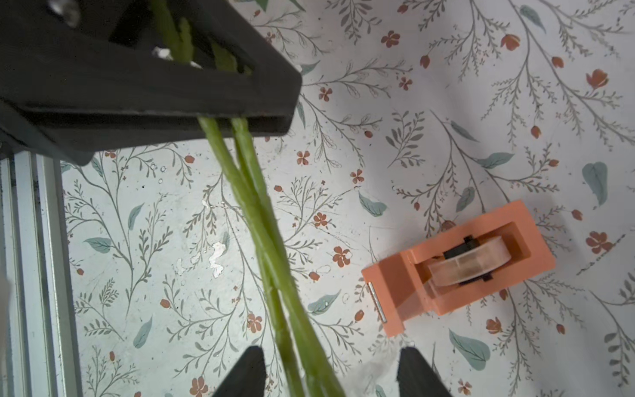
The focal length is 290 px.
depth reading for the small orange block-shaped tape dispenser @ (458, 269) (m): 0.173
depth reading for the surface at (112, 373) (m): 0.287
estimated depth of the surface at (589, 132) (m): 0.226
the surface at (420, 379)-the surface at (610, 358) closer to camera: surface at (420, 379)
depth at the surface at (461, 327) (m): 0.225
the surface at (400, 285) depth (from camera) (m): 0.208
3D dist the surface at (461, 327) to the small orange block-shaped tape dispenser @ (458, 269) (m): 0.081
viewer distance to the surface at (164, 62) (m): 0.081
